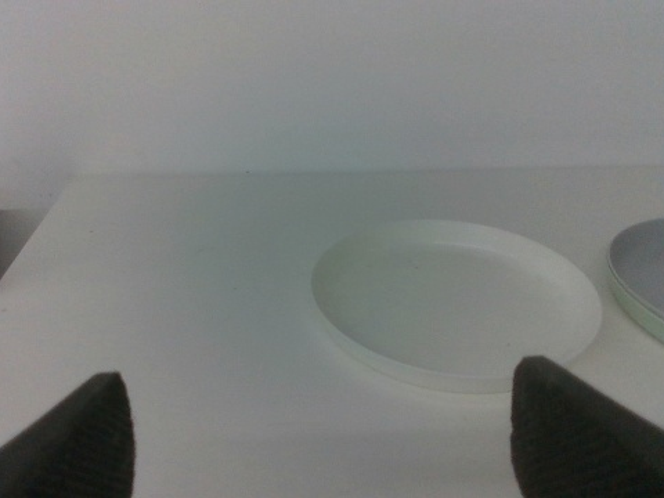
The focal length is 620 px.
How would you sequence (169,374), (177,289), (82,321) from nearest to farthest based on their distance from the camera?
(169,374) < (82,321) < (177,289)

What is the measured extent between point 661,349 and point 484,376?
130 millimetres

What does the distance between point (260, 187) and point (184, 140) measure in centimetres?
9.0

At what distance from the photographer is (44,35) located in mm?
558

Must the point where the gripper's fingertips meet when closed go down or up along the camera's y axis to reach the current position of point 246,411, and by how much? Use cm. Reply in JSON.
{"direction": "down", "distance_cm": 5.8}

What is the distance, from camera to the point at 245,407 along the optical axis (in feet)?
1.110

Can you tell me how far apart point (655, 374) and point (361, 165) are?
34.8 cm

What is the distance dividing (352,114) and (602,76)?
0.237 m

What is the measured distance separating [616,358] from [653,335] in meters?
0.039

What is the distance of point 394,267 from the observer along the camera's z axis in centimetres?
46.3

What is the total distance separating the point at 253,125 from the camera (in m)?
0.610

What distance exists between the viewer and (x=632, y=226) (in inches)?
19.44

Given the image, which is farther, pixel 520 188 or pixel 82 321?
pixel 520 188

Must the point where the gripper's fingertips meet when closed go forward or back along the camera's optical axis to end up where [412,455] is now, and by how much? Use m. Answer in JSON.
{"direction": "forward", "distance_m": 0.191}

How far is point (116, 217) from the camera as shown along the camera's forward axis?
54.5 centimetres

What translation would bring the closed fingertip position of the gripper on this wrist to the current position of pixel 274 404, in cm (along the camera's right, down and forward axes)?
(-3.2, 5.6, 22.1)

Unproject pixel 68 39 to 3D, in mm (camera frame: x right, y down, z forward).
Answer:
(-237, -189, 561)

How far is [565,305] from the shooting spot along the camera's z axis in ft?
1.365

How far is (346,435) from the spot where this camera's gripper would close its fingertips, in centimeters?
21.3

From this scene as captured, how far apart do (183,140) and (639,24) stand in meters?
0.438

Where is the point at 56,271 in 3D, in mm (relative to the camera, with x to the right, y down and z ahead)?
(-205, 17, 460)

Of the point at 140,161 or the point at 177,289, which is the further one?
the point at 140,161

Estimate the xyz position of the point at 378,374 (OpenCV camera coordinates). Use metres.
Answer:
(0.027, 0.072, 0.362)

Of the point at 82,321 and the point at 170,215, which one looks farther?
the point at 170,215

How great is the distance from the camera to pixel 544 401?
104 millimetres

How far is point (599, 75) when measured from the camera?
601 millimetres

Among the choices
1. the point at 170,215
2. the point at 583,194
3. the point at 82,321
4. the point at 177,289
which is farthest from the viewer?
the point at 583,194
